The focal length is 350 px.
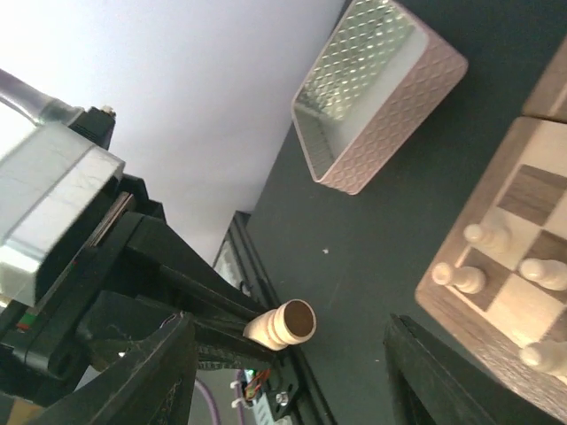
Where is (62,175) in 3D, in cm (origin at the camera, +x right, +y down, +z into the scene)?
(-5.8, -1.0, 9.2)

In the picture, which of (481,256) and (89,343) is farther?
(481,256)

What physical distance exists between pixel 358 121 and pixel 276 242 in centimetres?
21.4

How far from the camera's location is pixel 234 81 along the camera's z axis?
1.970 ft

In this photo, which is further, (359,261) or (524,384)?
(359,261)

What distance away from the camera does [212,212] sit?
27.85 inches

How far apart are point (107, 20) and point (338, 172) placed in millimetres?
428

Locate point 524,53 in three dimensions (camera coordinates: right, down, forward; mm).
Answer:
(181, -118, 253)

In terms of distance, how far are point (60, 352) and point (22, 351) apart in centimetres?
1.1

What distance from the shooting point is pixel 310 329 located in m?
0.135

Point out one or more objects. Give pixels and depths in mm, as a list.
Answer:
- tray (407,124): 326 mm

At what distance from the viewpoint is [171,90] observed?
1.899ft

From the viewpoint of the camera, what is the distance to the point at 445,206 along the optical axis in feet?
0.926

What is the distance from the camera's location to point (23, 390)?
0.408 feet

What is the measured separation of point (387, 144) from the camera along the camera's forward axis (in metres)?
0.340

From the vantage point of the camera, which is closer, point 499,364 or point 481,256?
point 499,364

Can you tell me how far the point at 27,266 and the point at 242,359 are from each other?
0.312ft

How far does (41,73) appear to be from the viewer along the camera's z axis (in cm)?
51.6
